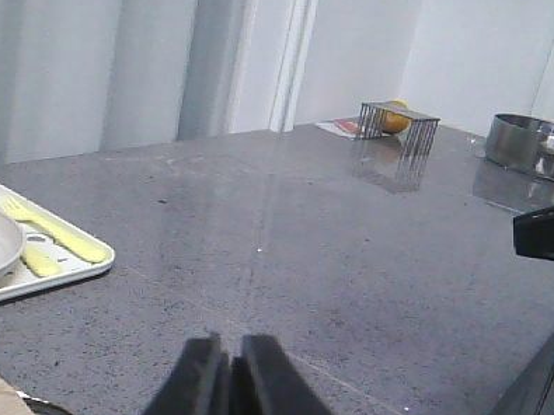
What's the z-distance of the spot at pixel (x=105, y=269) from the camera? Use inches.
Roughly 24.3 inches from the viewpoint.
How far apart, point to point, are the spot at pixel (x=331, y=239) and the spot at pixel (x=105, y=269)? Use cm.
I'd say 30.4 centimetres.
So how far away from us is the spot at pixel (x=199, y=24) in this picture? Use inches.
43.5 inches from the camera.
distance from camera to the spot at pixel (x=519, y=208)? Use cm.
Depth: 113.1 centimetres.
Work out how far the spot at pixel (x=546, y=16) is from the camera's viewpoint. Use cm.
The camera is 157.2 centimetres from the spot at pixel (x=546, y=16).
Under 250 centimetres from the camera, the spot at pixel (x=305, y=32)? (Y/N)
Y
